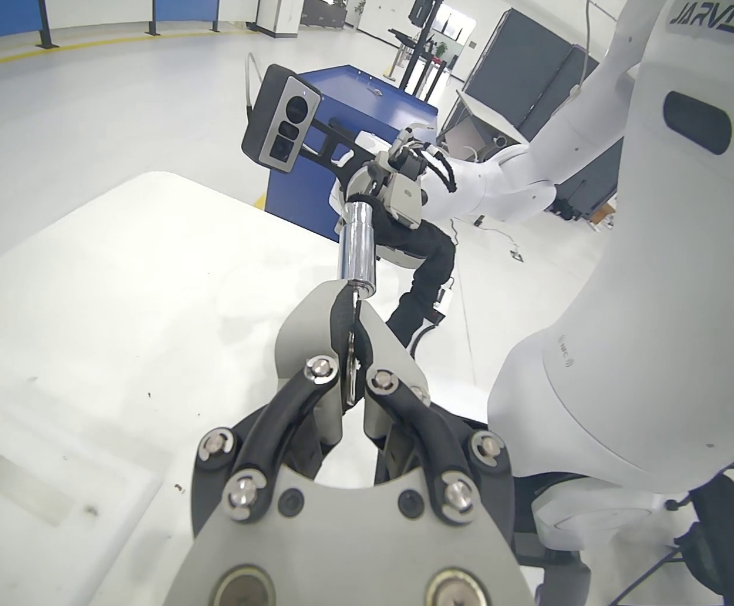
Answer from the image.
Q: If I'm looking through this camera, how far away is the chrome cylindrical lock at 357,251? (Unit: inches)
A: 5.6 inches.
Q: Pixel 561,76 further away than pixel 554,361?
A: Yep.
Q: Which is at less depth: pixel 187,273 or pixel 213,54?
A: Pixel 187,273.
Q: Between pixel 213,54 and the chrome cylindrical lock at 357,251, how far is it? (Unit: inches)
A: 176.5 inches.
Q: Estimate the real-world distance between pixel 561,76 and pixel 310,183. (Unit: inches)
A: 133.1 inches.
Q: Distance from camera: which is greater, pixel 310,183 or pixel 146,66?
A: Pixel 146,66.
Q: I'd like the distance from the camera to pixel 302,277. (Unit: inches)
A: 21.0 inches.
